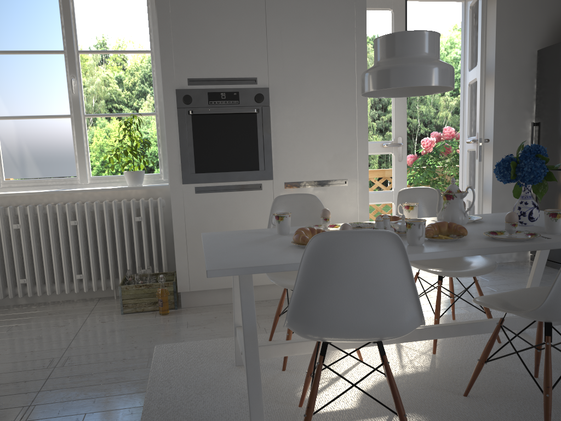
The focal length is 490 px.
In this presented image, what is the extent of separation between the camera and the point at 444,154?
5.80 m

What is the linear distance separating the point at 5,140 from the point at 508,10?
4.10 meters

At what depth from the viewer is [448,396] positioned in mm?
2003

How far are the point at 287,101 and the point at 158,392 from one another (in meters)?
2.02

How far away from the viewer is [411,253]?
65.9 inches

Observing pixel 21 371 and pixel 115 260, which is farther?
pixel 115 260

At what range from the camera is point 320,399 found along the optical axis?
2.01 m

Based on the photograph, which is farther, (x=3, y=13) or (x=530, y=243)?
(x=3, y=13)

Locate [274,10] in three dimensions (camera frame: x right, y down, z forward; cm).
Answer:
(-4, -143, 316)

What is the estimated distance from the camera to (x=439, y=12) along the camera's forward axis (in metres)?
12.5

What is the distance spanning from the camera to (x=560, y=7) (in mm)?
4063

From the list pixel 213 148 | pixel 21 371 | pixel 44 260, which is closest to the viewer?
pixel 21 371

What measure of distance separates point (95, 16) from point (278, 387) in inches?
439

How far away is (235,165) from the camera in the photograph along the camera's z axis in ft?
10.7

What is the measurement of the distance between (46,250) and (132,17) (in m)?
9.56

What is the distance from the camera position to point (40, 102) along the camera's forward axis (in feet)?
11.9

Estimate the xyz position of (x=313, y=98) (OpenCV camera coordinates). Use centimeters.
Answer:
(22, -88, 329)

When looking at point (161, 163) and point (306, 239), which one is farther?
point (161, 163)

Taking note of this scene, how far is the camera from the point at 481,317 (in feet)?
9.58

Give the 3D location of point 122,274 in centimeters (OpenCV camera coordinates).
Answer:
(-117, 33, 362)

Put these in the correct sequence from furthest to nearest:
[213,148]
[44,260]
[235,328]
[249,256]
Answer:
[44,260] > [213,148] > [235,328] > [249,256]

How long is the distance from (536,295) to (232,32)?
7.73 ft

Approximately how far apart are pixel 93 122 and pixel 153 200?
28.0 ft
